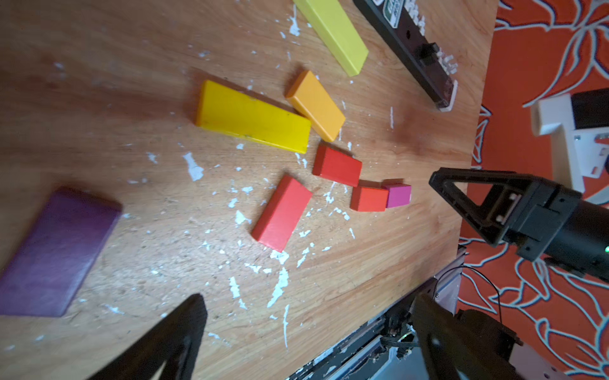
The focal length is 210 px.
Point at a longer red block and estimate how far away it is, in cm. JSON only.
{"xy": [288, 202], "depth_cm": 19.3}
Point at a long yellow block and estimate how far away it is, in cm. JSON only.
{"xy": [324, 13], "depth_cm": 18.7}
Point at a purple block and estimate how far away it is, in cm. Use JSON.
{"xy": [58, 243], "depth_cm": 10.9}
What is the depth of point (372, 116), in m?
0.268
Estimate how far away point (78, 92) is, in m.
0.114
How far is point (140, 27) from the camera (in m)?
0.125
